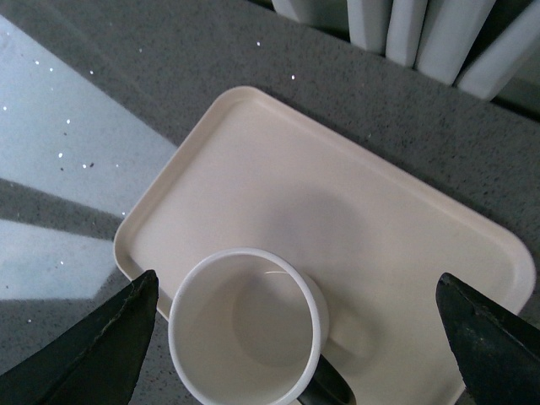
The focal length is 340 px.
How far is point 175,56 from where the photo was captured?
0.393 m

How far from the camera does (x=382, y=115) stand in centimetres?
30.1

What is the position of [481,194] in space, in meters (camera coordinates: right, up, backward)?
(0.164, 0.009, -0.259)

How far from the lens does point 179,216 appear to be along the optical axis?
32.6 cm

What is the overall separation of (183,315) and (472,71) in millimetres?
287

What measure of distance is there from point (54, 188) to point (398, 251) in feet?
1.227

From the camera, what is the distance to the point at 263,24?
37.0 centimetres

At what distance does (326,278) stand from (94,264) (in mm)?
236

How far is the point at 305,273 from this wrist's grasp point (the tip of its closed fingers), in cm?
18.2

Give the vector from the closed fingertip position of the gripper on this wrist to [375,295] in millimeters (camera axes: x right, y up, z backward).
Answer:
(74, -47, -159)

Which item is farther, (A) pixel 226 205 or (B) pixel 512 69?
(A) pixel 226 205

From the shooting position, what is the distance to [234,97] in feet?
1.126

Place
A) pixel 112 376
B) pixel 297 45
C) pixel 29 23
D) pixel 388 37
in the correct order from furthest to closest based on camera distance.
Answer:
pixel 29 23
pixel 297 45
pixel 388 37
pixel 112 376

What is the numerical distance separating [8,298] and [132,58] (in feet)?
1.008

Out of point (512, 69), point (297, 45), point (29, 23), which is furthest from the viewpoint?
point (29, 23)

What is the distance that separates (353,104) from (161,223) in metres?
0.216

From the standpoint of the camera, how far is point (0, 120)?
440 mm

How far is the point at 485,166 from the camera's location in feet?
0.868

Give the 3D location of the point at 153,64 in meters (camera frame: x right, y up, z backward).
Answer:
(-0.140, 0.170, -0.399)

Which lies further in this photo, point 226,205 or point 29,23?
point 29,23

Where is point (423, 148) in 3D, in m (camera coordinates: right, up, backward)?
(0.129, 0.049, -0.283)

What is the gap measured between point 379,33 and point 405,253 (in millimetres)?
201

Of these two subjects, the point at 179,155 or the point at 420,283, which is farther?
the point at 179,155

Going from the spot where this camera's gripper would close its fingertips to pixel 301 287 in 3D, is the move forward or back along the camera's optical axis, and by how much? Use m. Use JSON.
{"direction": "forward", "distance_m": 0.094}

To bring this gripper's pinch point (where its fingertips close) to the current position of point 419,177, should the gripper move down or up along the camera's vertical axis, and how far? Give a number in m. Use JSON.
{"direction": "up", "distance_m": 0.046}

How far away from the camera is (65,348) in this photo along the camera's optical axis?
0.217 ft

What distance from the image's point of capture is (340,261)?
0.274m
